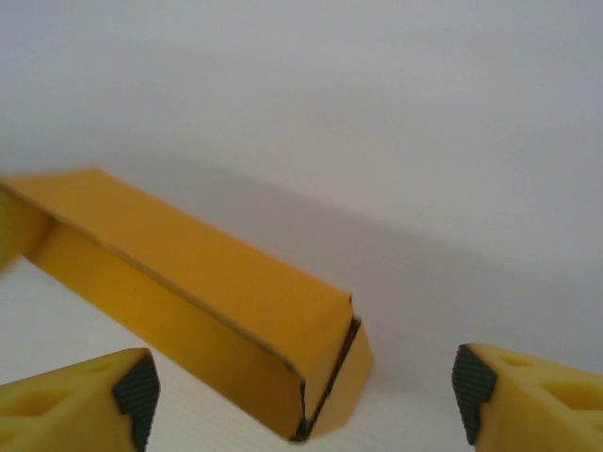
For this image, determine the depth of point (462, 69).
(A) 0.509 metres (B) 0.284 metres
(B)
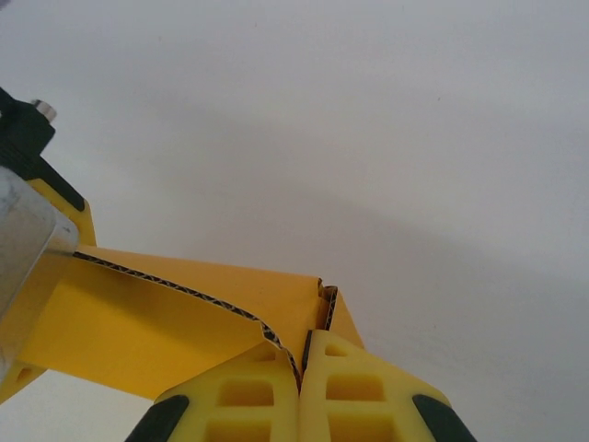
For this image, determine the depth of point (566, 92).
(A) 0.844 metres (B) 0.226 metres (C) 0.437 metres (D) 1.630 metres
(B)
